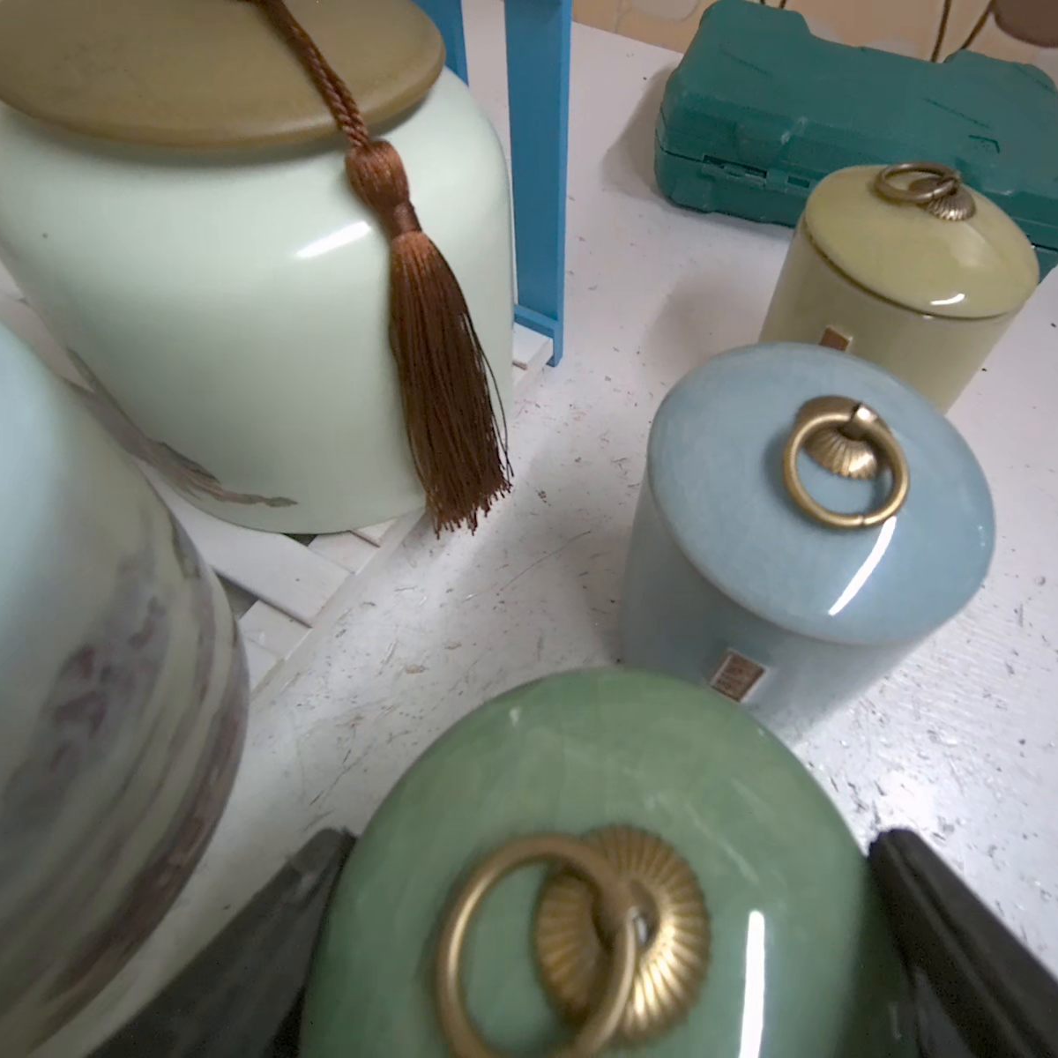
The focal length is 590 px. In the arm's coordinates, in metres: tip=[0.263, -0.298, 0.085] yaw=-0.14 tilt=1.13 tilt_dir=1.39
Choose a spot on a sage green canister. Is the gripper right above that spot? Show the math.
Sage green canister: pixel (609, 887)
Spot straight below the gripper: (617, 859)
Offset right in the image: about -0.004 m
Offset up in the image: about -0.008 m
Image right, in the arm's axes = (cos(yaw), sin(yaw)) = (cos(-0.14), sin(-0.14)) = (0.990, -0.140)
Image up, in the arm's axes = (-sin(yaw), cos(yaw)) = (0.140, 0.990)
Move = offset right * image right + offset up * image up = -0.004 * (0.990, -0.140) + (-0.008) * (0.140, 0.990) = (-0.005, -0.007) m
Goal = tip + move = (0.263, -0.298) + (-0.005, -0.007) = (0.258, -0.305) m
Distance to move = sqrt((-0.005)^2 + (-0.007)^2) = 0.009 m
Lined up (within 0.02 m)? 0.009 < 0.02, so yes
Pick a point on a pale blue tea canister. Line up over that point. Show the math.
Pale blue tea canister: pixel (815, 516)
Spot straight below the gripper: (617, 859)
Offset right in the image: about 0.037 m
Offset up in the image: about 0.054 m
Image right, in the arm's axes = (cos(yaw), sin(yaw)) = (cos(-0.14), sin(-0.14)) = (0.990, -0.140)
Image up, in the arm's axes = (-sin(yaw), cos(yaw)) = (0.140, 0.990)
Move = offset right * image right + offset up * image up = 0.037 * (0.990, -0.140) + 0.054 * (0.140, 0.990) = (0.044, 0.048) m
Goal = tip + move = (0.263, -0.298) + (0.044, 0.048) = (0.307, -0.250) m
Distance to move = sqrt(0.044^2 + 0.048^2) = 0.065 m
Lined up before moving (within 0.02 m)? 0.065 >= 0.02, so no
